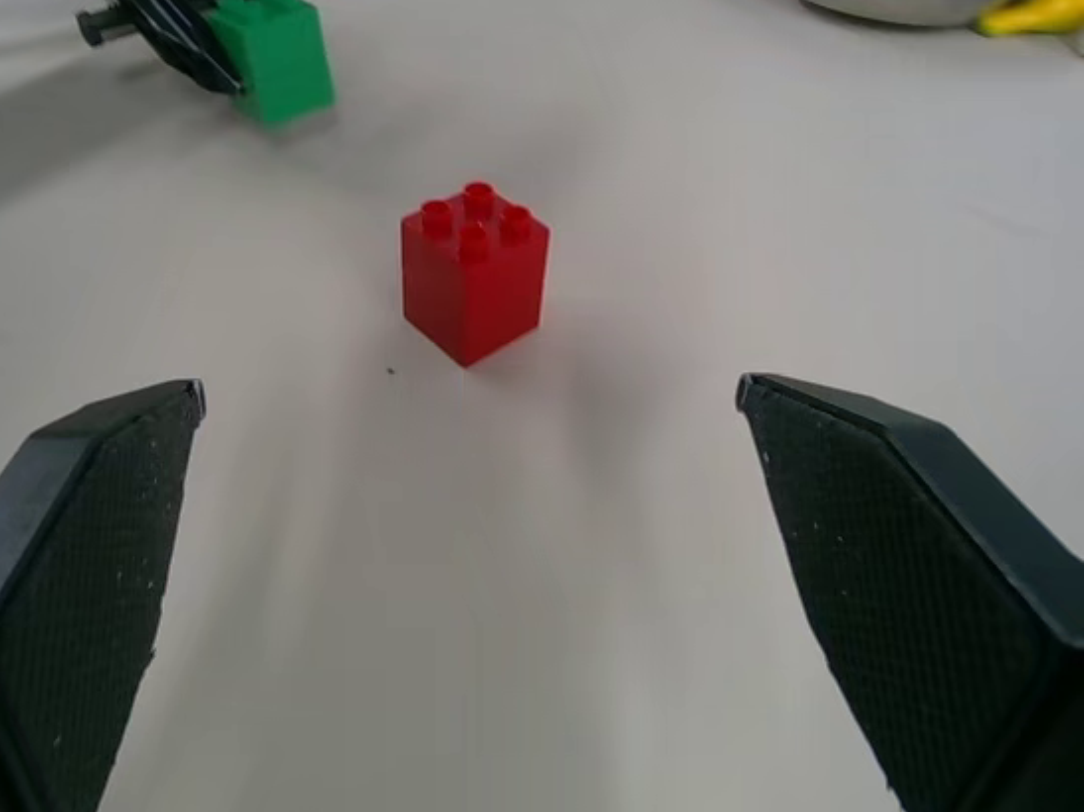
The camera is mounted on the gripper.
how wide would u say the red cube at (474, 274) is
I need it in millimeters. 44 millimeters
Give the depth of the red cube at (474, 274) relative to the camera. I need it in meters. 0.215 meters
